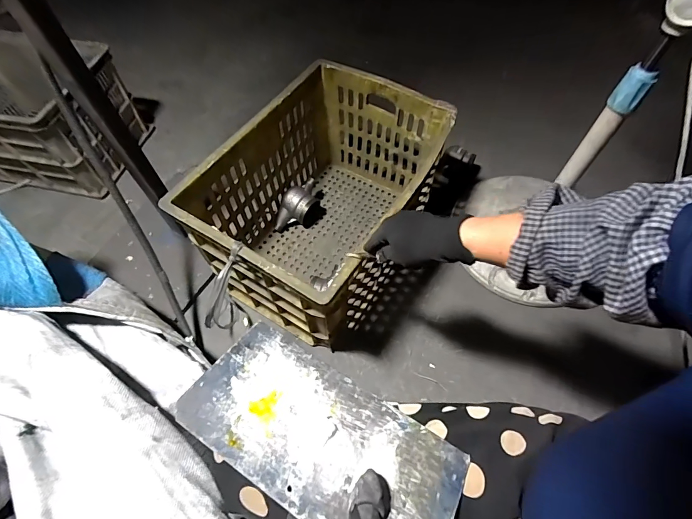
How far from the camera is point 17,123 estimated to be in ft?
2.714

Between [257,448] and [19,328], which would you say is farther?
[19,328]

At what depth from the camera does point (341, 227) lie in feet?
3.209

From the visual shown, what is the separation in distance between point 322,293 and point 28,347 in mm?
396

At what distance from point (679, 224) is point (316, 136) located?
0.855 meters

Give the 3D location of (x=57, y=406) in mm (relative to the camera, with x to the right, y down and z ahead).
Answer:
(-351, 179, 443)

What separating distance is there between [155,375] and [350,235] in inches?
21.88

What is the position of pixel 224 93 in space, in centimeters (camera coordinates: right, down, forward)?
(-46.6, -63.7, 139.8)

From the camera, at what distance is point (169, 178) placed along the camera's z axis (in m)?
1.093

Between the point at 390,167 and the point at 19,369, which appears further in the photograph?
the point at 390,167

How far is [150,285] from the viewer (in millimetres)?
888

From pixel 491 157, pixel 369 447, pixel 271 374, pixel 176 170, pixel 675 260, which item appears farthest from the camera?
pixel 491 157

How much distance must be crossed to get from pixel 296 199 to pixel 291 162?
95mm

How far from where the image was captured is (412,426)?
334 mm

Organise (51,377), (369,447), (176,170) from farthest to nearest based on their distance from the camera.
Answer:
(176,170), (51,377), (369,447)

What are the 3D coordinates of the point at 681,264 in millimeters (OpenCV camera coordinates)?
(234, 4, 254)

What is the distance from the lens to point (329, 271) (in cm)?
90.0

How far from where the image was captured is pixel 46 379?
1.480ft

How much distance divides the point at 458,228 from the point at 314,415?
25.1 cm

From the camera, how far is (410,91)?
2.548 ft

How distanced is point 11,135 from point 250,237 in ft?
2.012

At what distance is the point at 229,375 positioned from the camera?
1.098 feet

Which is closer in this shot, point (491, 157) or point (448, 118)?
point (448, 118)
